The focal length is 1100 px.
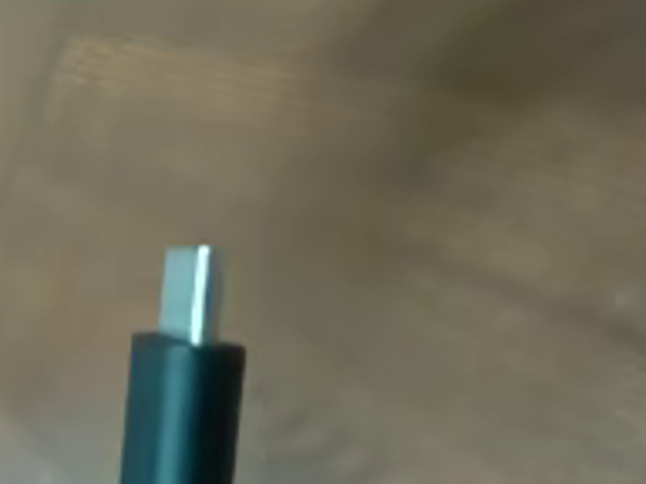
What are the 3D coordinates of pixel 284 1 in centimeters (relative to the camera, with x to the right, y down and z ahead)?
(-2.5, -14.2, 66.2)

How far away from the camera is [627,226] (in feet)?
1.356

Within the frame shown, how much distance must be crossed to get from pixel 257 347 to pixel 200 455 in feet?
1.563

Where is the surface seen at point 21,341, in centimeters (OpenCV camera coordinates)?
(-22.3, 7.3, 78.6)

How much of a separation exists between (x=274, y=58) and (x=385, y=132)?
13.1 centimetres

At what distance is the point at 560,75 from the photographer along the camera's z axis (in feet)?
1.531

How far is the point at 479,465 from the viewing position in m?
0.423

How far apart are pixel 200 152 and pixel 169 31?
137 millimetres

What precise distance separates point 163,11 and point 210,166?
18.4 centimetres

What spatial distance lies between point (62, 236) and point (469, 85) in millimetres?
388

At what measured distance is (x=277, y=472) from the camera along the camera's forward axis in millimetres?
508

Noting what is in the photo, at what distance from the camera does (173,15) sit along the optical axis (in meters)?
0.773

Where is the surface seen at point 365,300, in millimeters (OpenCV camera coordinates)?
(17, 27, 507)

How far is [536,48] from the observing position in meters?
0.483

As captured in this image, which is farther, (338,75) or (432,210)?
(338,75)

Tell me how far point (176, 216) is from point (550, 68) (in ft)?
0.900

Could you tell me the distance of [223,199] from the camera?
0.633 m

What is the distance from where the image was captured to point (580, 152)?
44.3 cm

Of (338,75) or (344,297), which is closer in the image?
(344,297)

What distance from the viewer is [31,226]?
33.12 inches
